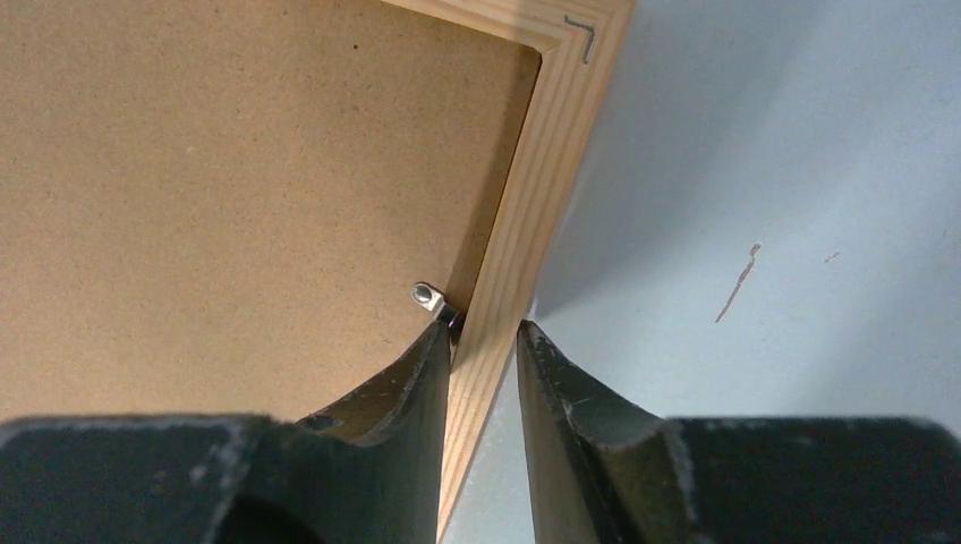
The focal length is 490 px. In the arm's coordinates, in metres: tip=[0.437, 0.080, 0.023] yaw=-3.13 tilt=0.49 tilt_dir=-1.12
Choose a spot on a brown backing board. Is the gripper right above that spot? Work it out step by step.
Brown backing board: at (258, 147)
Where the gripper would land: (485, 324)
Error right in the picture ≈ -0.067 m
Error up in the picture ≈ 0.052 m
Picture right, in the arm's axes = (cos(yaw), sin(yaw)) = (cos(-3.13), sin(-3.13)) = (-1.000, -0.012)
Picture up, in the arm's axes = (-sin(yaw), cos(yaw)) = (0.012, -1.000)
Move = error right * picture right + error up * picture up = -0.067 * (-1.000, -0.012) + 0.052 * (0.012, -1.000) = (0.068, -0.051) m
Target = tip + move = (0.437, 0.080) + (0.068, -0.051) = (0.505, 0.029) m
Distance to move = sqrt(0.068^2 + (-0.051)^2) = 0.085 m
Lined up (within 0.02 m)? 0.085 >= 0.02, so no
